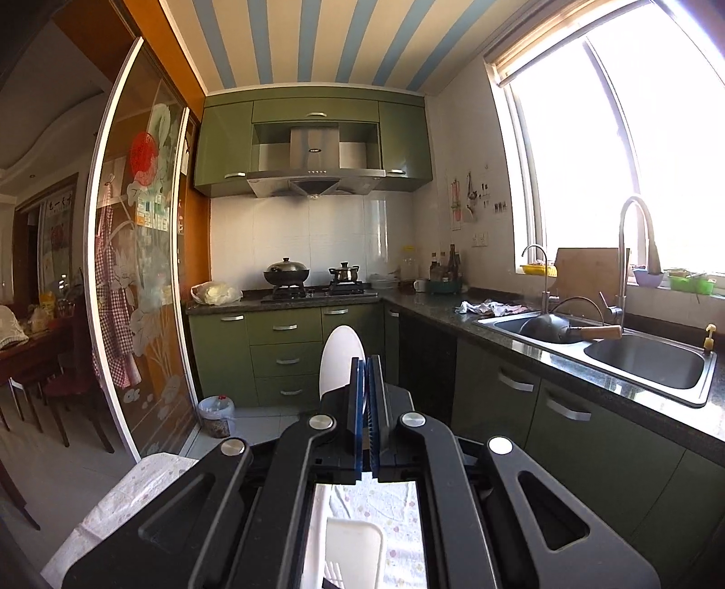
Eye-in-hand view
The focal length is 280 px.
Length of the straight line joining point (367,321) and point (210,407) in feet? Number only.
Answer: 4
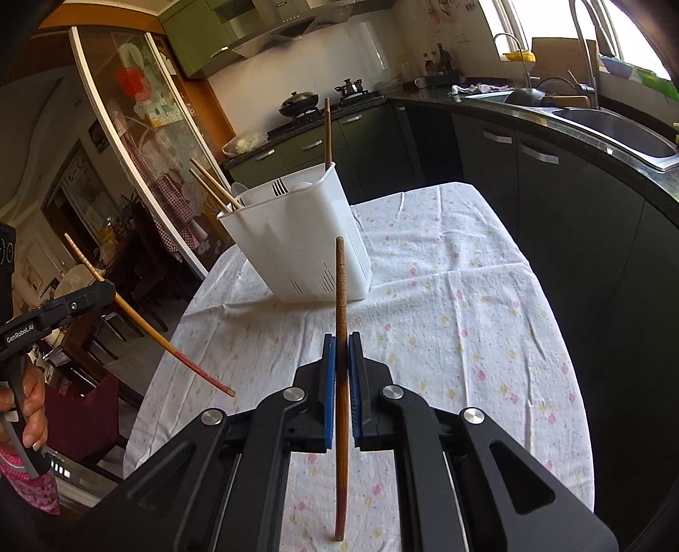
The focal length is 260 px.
Length of the straight line joining point (272,71) and point (458,109) in feet? Number only.
Answer: 6
